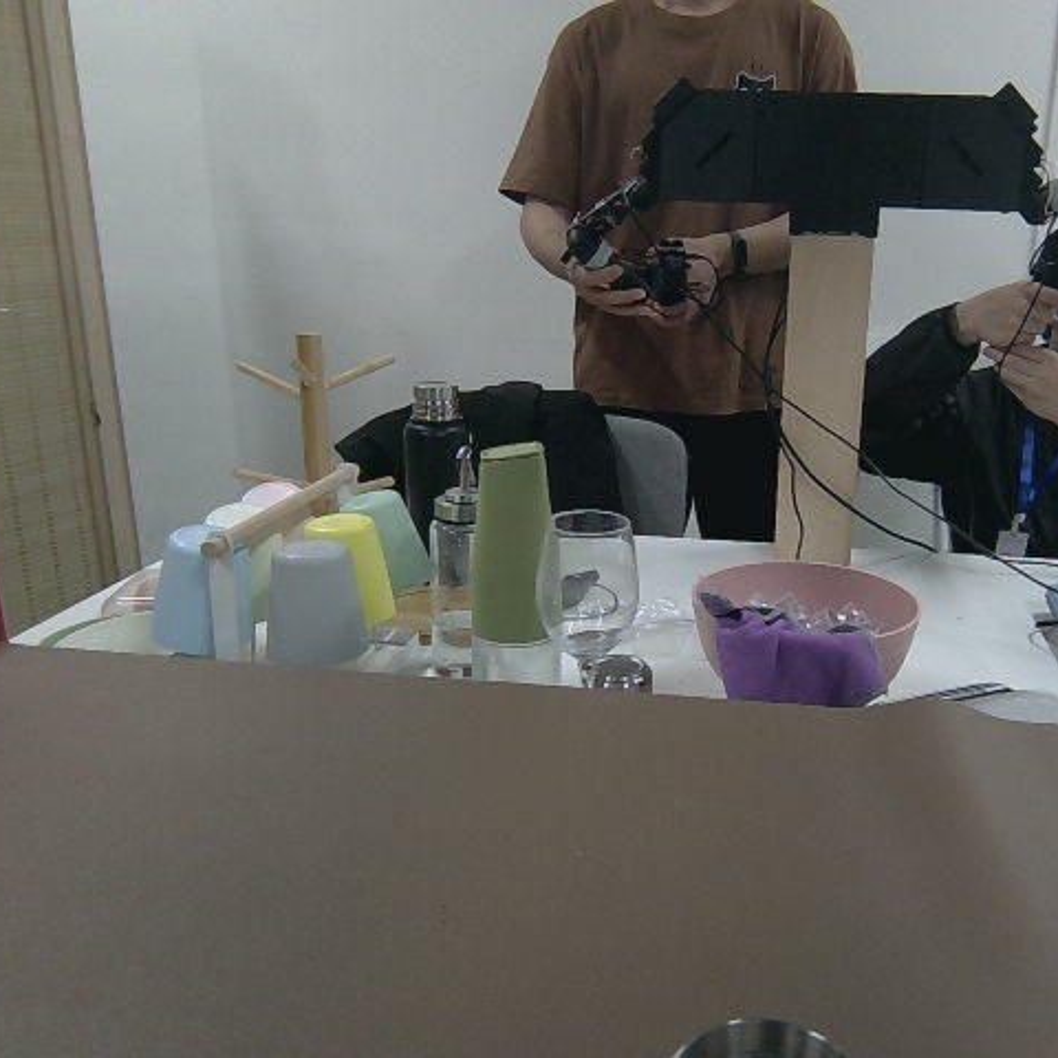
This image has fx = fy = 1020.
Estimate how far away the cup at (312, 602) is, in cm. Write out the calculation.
True size ≈ 6.4 cm
Edges: (270, 602), (360, 602)
Size in the image = 360 - 270 = 90 px
Depth = focal length · true size / size in the image = 1020 · 6.4 / 90 = 72.5 cm
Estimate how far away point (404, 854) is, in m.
0.503
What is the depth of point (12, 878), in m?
0.475
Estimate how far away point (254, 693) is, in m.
0.665
